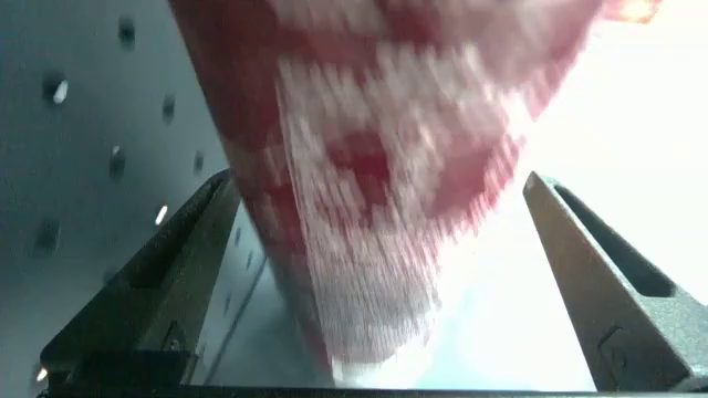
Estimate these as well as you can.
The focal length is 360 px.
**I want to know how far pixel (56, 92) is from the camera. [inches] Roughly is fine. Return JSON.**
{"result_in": 3}

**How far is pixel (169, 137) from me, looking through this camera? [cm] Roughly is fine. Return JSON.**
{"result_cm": 12}

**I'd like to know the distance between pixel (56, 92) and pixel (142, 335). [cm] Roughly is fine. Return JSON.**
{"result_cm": 6}

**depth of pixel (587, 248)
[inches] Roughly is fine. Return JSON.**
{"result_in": 4}

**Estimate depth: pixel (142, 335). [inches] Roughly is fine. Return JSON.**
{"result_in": 3}

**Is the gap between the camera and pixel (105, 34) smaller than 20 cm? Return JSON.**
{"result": true}

